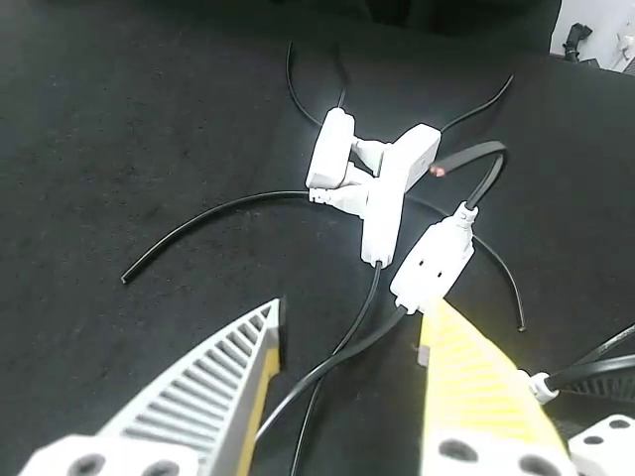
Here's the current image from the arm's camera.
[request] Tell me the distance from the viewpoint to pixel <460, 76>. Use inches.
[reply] Around 15.0in.
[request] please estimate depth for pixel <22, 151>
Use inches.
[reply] Around 11.6in.
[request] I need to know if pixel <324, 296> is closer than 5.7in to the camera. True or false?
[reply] False.
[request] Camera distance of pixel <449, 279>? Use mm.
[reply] Around 255mm.
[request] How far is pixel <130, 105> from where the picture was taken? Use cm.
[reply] Around 32.6cm.
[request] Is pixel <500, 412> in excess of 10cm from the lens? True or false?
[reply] False.
